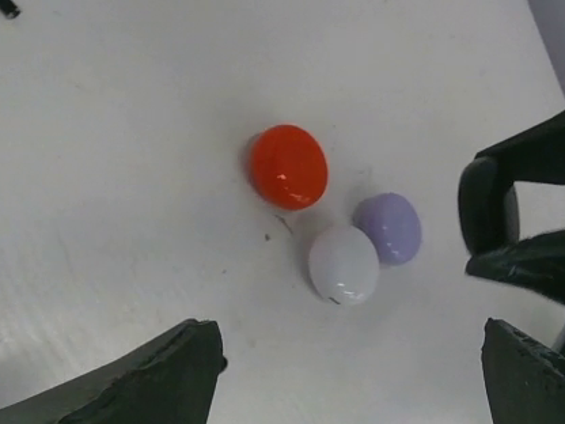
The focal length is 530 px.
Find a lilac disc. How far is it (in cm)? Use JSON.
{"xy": [387, 216], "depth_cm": 34.6}
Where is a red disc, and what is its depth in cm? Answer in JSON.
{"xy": [287, 159], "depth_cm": 29.7}
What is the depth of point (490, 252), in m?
0.23
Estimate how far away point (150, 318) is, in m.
0.25
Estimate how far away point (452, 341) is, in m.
0.40
